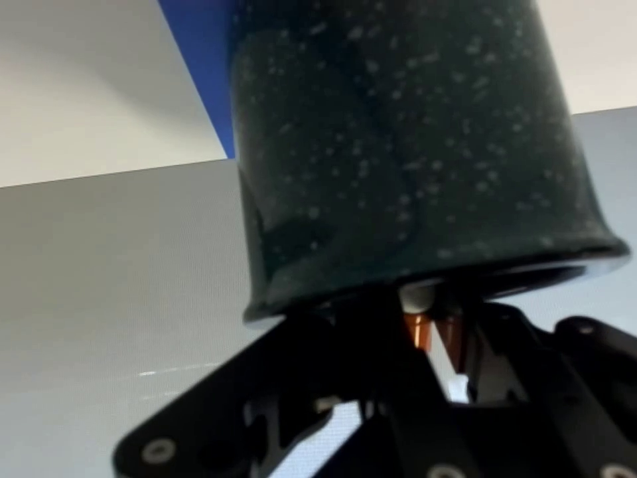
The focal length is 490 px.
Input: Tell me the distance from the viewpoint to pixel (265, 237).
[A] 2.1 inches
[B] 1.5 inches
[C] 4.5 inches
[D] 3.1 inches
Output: C
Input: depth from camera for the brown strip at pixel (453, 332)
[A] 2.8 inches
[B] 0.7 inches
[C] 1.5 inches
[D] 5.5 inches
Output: D
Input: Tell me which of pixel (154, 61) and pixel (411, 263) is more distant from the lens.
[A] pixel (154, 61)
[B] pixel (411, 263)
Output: A
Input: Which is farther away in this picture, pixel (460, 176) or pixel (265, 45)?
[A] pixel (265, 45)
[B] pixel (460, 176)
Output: A
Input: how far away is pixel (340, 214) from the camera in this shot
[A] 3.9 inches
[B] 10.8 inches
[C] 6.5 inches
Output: A
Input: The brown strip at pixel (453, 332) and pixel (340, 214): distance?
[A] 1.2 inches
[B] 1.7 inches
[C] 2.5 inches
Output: C
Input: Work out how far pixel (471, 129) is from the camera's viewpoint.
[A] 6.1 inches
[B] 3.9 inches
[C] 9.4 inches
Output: B
